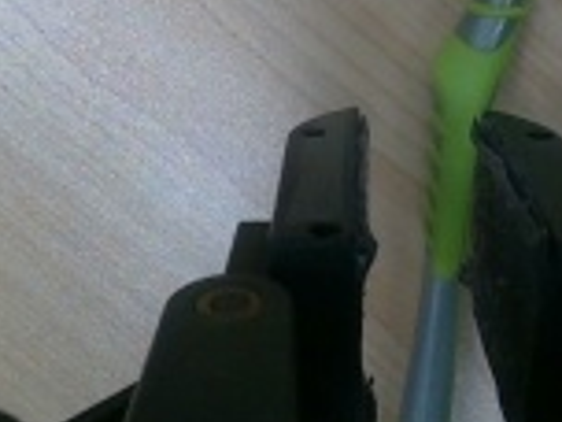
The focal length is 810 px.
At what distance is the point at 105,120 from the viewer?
13.7 cm

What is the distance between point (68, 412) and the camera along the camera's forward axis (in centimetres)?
15.4

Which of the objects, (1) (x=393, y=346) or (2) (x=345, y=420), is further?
(1) (x=393, y=346)

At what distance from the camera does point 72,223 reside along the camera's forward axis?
143 mm

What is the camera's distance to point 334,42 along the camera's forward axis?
0.13m

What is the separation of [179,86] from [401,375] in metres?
0.06

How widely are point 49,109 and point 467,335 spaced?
8.2cm

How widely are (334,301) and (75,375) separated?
0.288 feet

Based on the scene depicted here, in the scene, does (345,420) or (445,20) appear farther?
(445,20)

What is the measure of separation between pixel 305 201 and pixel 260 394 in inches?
0.99

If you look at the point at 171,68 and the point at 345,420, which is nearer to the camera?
the point at 345,420

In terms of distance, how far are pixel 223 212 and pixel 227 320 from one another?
68mm

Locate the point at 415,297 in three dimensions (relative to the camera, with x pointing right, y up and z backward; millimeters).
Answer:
(24, -15, -141)

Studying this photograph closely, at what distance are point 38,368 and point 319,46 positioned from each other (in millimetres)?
78

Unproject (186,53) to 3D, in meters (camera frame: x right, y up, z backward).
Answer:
(-0.015, 0.026, -0.133)

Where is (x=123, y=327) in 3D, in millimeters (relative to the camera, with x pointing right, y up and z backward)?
(-28, -20, -148)

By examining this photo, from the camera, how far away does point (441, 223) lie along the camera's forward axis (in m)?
0.11

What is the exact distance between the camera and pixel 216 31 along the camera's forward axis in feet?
0.43

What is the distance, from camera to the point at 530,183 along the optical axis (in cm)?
8.3

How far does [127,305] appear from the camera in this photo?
0.482 ft

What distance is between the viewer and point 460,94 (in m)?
0.11
